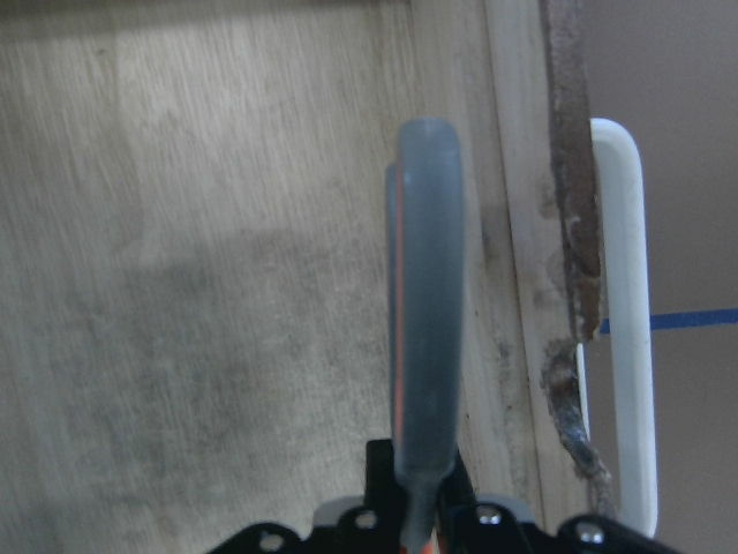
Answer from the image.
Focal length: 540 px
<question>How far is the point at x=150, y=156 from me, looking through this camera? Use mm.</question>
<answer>176 millimeters</answer>
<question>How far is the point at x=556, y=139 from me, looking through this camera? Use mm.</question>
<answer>133 millimeters</answer>
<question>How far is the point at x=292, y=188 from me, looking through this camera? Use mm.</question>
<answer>187 millimeters</answer>
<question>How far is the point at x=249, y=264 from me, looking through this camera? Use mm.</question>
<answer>188 millimeters</answer>
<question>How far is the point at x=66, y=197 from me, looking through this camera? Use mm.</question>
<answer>173 millimeters</answer>
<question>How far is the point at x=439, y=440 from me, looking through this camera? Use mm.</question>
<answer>91 millimeters</answer>
